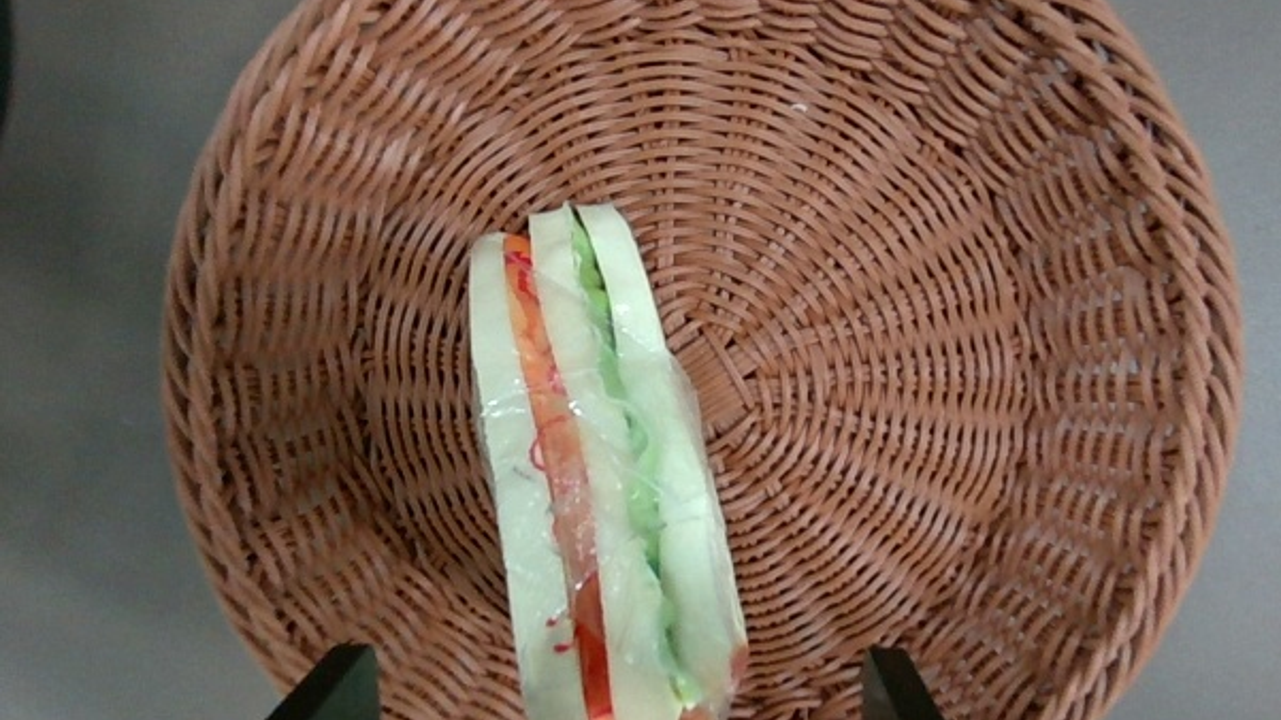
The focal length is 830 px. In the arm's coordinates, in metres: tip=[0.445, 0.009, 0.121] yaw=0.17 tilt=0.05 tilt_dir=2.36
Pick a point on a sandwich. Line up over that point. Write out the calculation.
Sandwich: at (606, 546)
Going straight down, the gripper lands at: (629, 650)
Gap right in the picture: about -0.006 m
Gap up in the picture: about 0.017 m
Picture right, in the arm's axes = (cos(yaw), sin(yaw)) = (cos(0.17), sin(0.17)) = (0.986, 0.169)
Picture up, in the arm's axes = (-sin(yaw), cos(yaw)) = (-0.169, 0.986)
Move = gap right * picture right + gap up * picture up = -0.006 * (0.986, 0.169) + 0.017 * (-0.169, 0.986) = (-0.009, 0.016) m
New position = tip + move = (0.445, 0.009) + (-0.009, 0.016) = (0.436, 0.025) m
Length of the move = sqrt((-0.009)^2 + 0.016^2) = 0.018 m
Lined up before the move (within 0.02 m)? 0.018 < 0.02, so yes
